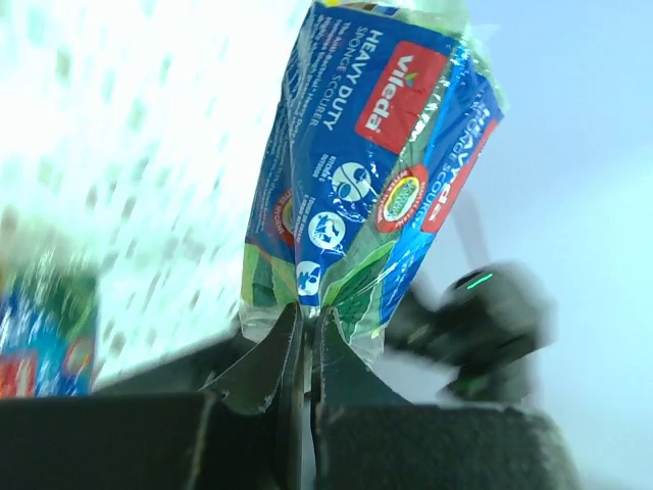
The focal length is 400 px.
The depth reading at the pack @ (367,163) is 129mm.
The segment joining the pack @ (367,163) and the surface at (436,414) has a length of 105mm.
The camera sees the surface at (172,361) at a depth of 469mm.
